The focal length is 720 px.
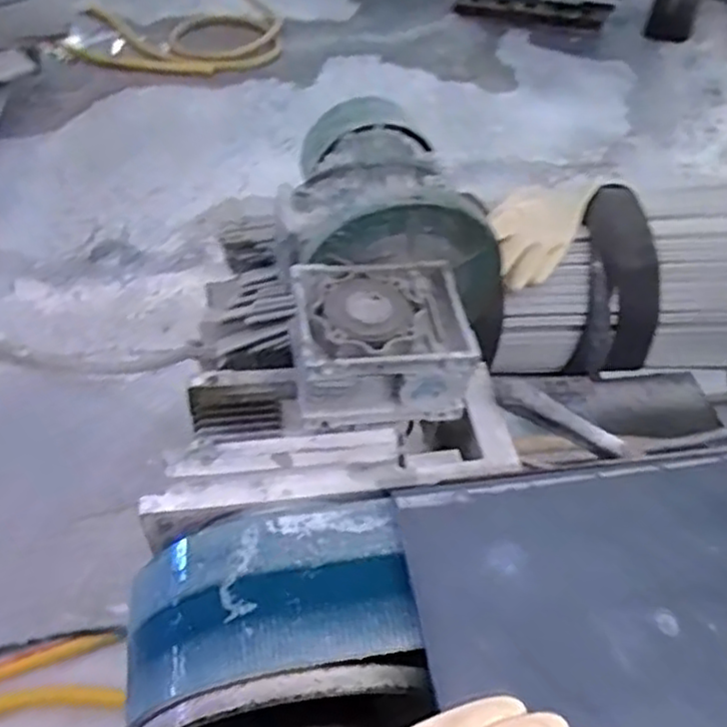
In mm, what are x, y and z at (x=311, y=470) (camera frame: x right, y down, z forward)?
(-44, 91, 619)

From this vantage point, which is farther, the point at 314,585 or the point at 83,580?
the point at 83,580

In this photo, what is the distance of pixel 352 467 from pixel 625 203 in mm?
514

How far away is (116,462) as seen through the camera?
123.9 cm

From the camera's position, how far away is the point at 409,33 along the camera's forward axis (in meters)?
2.150

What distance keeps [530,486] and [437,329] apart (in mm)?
154

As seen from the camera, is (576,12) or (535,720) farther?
(576,12)

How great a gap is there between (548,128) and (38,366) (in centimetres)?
146.3

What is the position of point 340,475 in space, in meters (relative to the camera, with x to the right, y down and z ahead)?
(-0.019, 0.096, 0.621)

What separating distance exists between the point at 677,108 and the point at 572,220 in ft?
4.873

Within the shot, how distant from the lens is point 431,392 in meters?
0.613

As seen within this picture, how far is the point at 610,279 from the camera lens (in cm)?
84.5

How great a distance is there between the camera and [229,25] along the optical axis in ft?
6.424

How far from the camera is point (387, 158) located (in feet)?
2.319

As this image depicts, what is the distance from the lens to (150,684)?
52.6cm

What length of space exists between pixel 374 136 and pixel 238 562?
16.82 inches

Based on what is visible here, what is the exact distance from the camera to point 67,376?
1448 mm

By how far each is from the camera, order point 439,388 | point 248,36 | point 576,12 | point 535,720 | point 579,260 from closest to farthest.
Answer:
point 535,720 < point 439,388 < point 579,260 < point 248,36 < point 576,12

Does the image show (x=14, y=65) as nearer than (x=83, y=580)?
No

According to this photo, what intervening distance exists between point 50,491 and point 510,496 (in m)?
0.986

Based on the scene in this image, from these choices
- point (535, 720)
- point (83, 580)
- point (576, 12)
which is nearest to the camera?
point (535, 720)

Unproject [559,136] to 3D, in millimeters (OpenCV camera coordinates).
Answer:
(540, -626, 1991)

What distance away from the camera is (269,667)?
493mm
